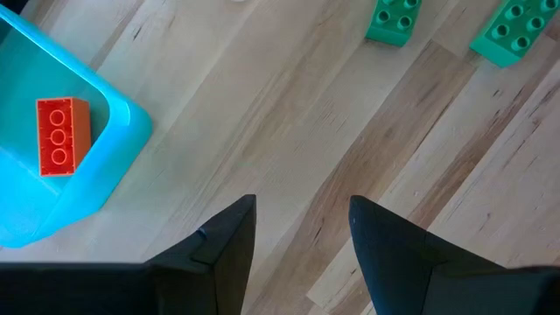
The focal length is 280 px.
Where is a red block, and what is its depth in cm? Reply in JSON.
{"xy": [61, 135], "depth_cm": 23.8}
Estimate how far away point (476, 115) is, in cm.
22.1
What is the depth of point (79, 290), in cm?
3.5
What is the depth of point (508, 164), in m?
0.218
